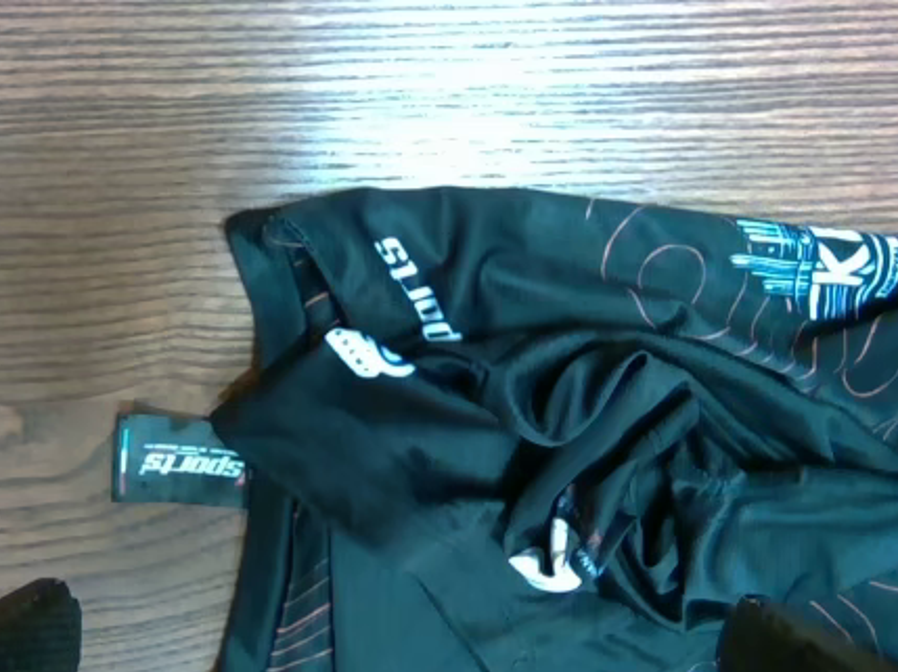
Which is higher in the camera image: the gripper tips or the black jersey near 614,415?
the black jersey near 614,415
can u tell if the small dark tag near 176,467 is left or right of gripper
left
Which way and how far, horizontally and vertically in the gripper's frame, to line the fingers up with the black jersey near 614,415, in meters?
right: 0.069 / down: 0.036
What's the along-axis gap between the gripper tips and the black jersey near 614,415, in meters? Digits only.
0.124
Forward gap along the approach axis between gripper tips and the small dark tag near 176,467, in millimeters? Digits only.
118
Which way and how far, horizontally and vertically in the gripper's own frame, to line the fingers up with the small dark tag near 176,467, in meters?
left: 0.074 / down: 0.053
